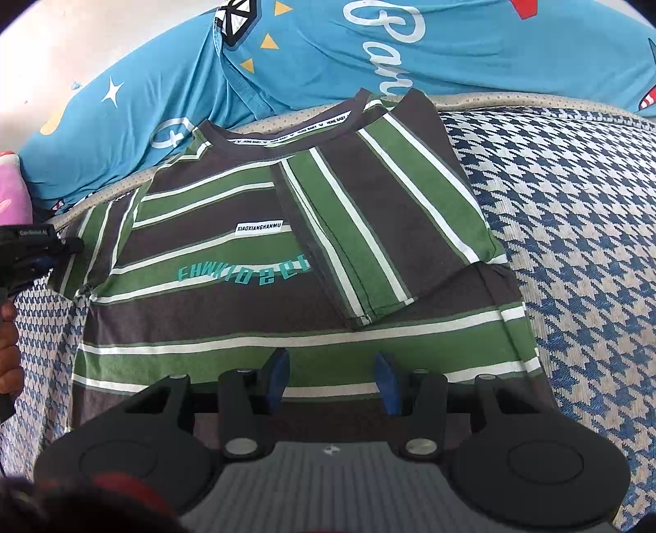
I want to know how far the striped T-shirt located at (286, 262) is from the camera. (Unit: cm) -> 21.1 cm
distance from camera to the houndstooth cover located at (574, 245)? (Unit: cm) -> 16.4 cm
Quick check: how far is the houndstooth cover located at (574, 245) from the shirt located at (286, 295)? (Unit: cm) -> 20.8 cm
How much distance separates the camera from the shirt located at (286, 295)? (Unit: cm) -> 19.9 cm
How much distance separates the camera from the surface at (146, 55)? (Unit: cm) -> 25.6 cm
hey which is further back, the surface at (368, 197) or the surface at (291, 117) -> The surface at (291, 117)
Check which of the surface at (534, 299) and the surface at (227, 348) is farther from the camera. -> The surface at (227, 348)
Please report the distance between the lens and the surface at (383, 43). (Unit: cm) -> 24.8 cm
